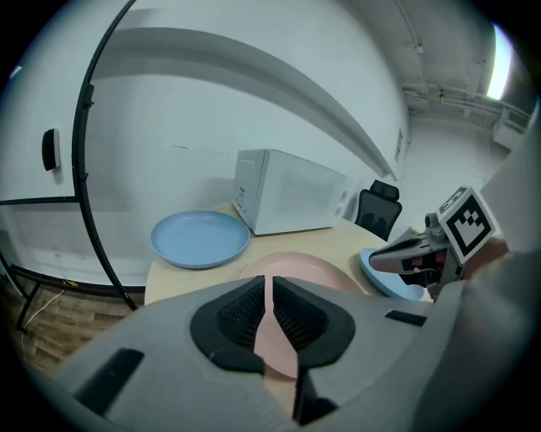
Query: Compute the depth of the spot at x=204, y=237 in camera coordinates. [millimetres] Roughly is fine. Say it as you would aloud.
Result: three hundred fourteen millimetres
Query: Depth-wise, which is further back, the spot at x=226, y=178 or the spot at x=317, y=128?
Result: the spot at x=317, y=128
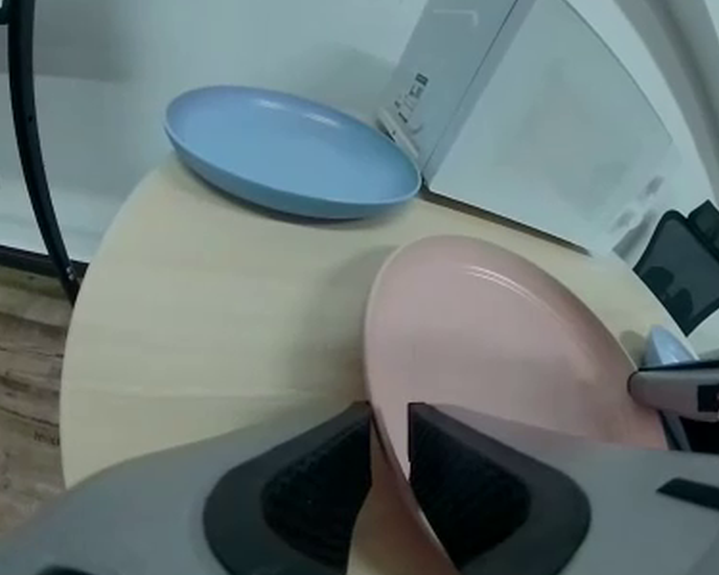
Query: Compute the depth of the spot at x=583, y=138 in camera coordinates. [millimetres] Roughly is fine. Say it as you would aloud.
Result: two hundred sixty-three millimetres
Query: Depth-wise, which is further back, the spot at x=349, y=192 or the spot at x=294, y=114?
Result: the spot at x=294, y=114
